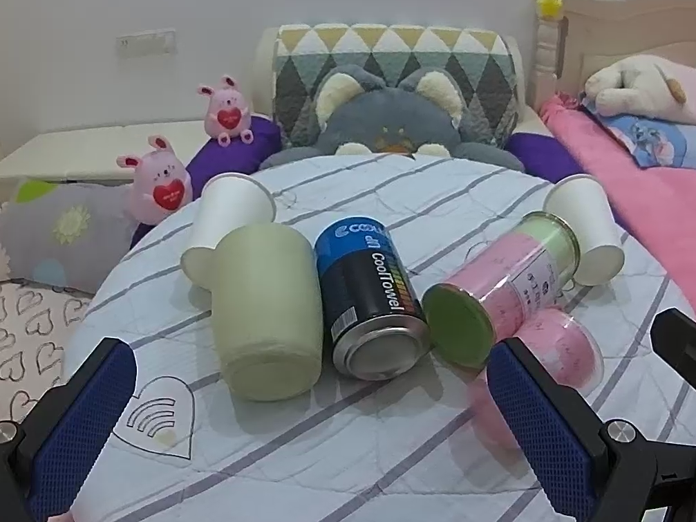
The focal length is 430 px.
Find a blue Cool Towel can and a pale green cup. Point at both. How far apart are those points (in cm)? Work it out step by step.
Blue Cool Towel can: at (372, 297), depth ~ 24.9 cm
Pale green cup: at (265, 313), depth ~ 24.2 cm
Gap in the image plane ~ 6.4 cm
Depth gap = 24.9 - 24.2 = 0.7 cm
Distance = sqrt(gap in the image plane**2 + depth gap**2) = sqrt(6.4**2 + 0.7**2) = 6.4 cm
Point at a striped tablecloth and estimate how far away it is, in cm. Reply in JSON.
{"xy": [332, 496], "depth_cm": 19.5}
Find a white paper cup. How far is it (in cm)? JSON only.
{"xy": [229, 214], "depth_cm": 33.7}
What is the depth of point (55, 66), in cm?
135.3
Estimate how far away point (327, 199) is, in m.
0.46
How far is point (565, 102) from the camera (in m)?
1.09
